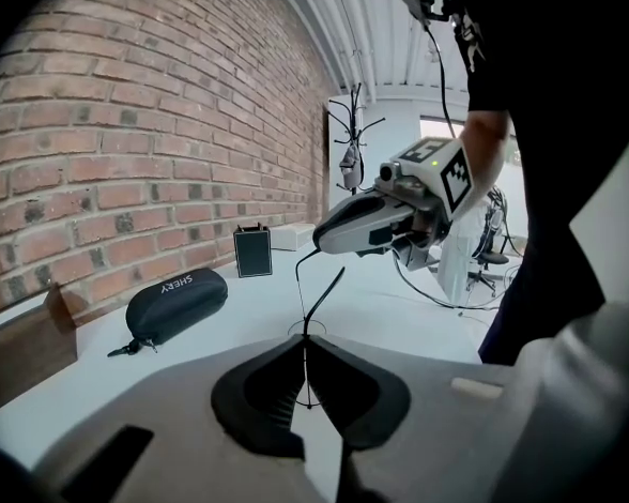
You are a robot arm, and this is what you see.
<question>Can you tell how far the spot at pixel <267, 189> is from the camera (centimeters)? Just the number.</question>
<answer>67.1</answer>
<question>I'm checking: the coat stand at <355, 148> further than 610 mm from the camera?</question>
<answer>Yep.</answer>
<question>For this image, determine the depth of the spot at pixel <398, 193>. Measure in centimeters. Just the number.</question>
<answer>16.9</answer>
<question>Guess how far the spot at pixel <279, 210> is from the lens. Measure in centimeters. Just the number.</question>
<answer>77.8</answer>
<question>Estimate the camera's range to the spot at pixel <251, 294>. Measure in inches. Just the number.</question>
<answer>12.1</answer>
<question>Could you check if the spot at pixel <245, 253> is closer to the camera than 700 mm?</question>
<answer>Yep.</answer>
